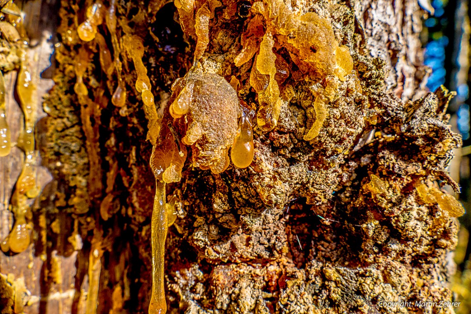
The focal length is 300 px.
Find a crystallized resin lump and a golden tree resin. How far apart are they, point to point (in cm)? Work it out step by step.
Crystallized resin lump: pixel (206, 117), depth ≈ 9.4 cm
Golden tree resin: pixel (243, 144), depth ≈ 10.1 cm
Gap across the image ≈ 1.4 cm
Depth gap = 10.1 - 9.4 = 0.7 cm
Distance = √(gap across the image² + depth gap²) = √(1.4² + 0.7²) = 1.6 cm
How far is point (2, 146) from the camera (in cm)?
13.9
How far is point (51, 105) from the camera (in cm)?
15.0
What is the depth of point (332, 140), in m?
0.111
